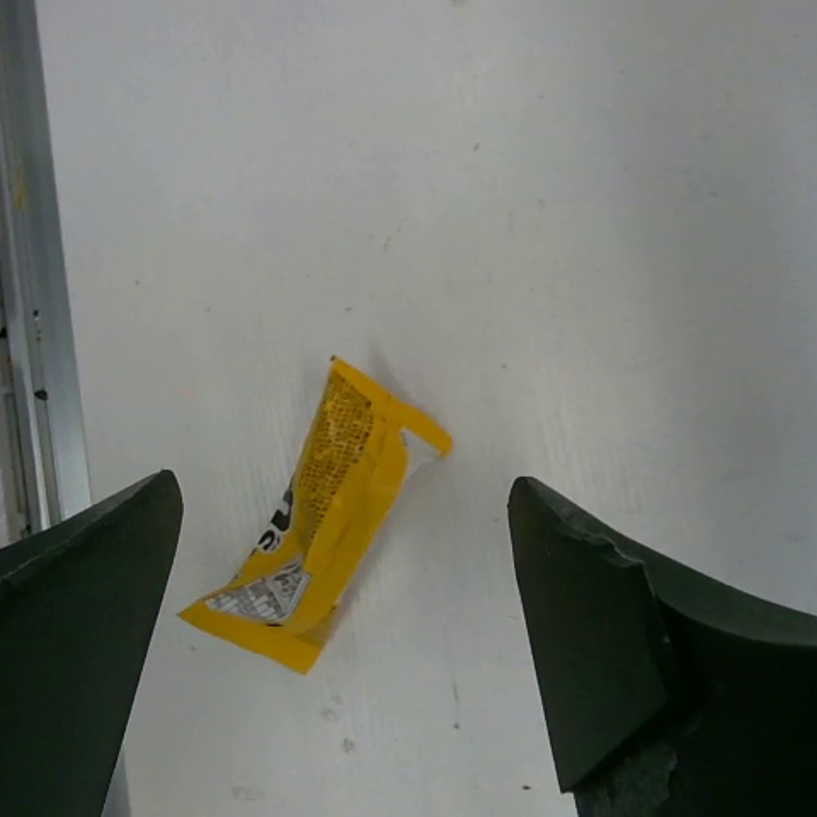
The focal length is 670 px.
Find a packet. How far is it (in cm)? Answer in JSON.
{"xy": [368, 441], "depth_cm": 25.0}
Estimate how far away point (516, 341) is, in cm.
28.2
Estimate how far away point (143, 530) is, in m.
0.13
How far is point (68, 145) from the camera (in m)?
0.32
